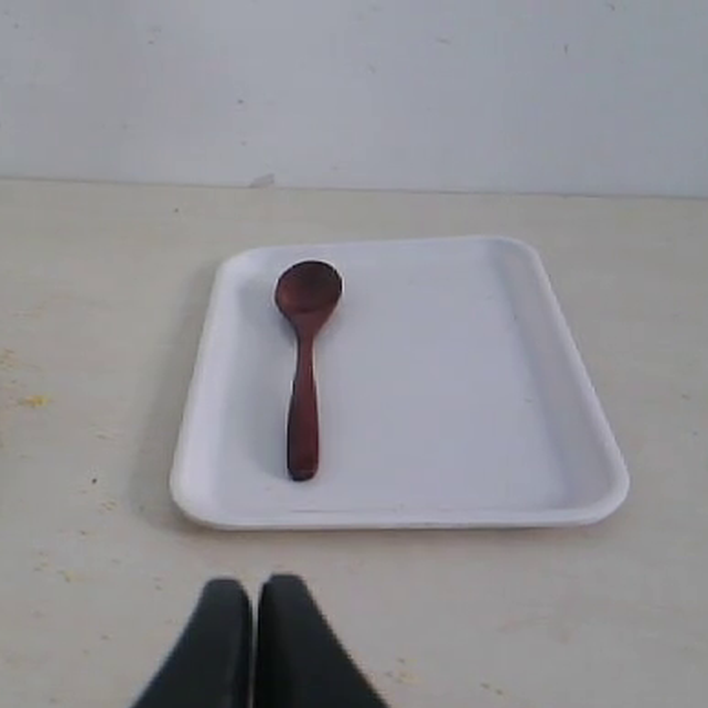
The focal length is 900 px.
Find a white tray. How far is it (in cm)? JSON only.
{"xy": [465, 419], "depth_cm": 43.9}
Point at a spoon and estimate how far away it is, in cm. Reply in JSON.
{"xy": [310, 284], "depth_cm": 53.0}
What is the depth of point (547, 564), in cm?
36.0
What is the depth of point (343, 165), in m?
0.666
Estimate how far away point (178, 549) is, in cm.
38.2
